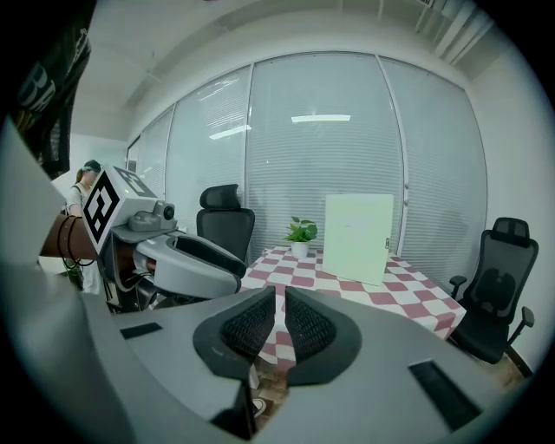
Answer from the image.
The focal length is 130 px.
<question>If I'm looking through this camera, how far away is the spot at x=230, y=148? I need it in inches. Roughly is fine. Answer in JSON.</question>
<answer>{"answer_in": 37}</answer>
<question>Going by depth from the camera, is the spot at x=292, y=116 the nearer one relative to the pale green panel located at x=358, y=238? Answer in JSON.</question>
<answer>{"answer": false}</answer>
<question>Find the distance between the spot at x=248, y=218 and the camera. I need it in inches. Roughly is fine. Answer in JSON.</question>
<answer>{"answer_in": 33}</answer>
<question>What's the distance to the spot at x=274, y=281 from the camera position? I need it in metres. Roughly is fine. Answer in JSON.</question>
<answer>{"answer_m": 0.47}</answer>
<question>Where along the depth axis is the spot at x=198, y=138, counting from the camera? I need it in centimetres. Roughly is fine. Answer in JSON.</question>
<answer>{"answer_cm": 101}</answer>
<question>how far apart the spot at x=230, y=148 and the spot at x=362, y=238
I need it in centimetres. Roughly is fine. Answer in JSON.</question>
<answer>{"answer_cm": 107}</answer>
